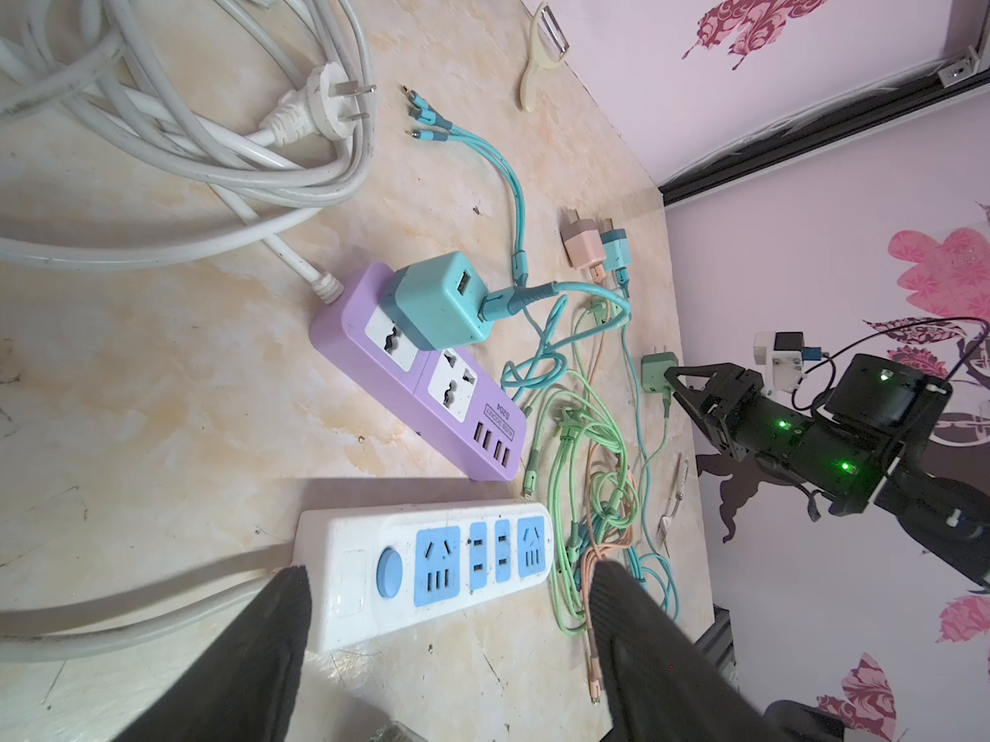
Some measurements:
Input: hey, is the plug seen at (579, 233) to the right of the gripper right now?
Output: yes
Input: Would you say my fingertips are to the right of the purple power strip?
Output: no
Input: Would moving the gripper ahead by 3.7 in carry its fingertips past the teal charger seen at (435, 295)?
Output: no
